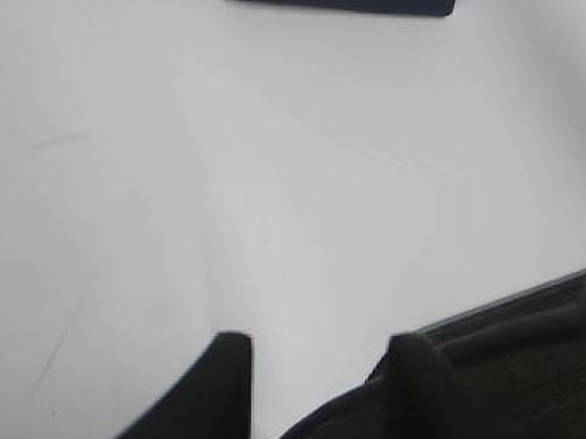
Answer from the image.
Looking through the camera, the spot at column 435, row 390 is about 9.6 cm away.
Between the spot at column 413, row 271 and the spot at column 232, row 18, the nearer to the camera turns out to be the spot at column 413, row 271.
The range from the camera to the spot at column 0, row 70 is 39.5 cm.
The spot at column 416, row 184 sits 38.1 cm from the camera.
